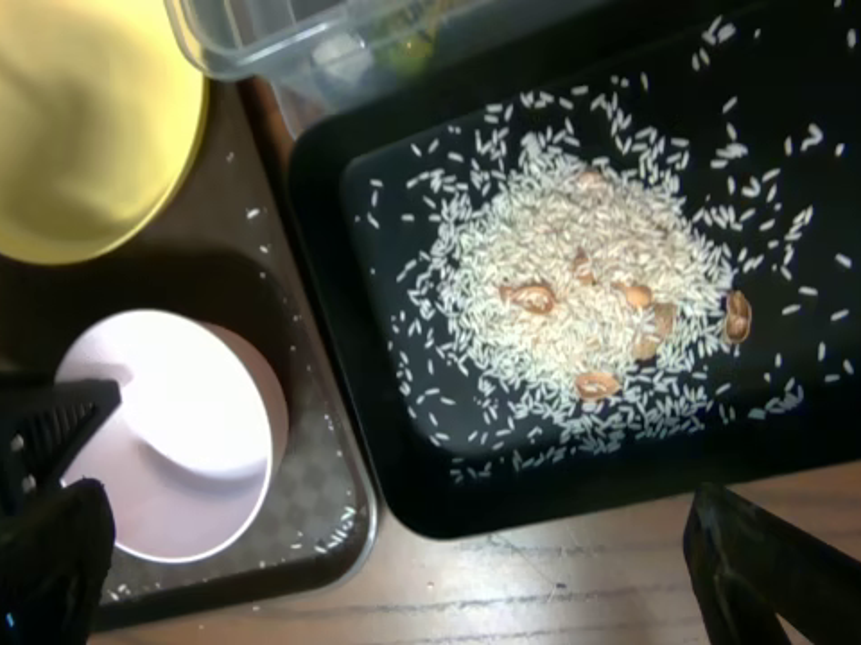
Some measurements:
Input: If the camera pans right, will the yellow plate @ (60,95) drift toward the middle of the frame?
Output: no
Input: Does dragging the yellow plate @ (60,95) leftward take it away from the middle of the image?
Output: yes
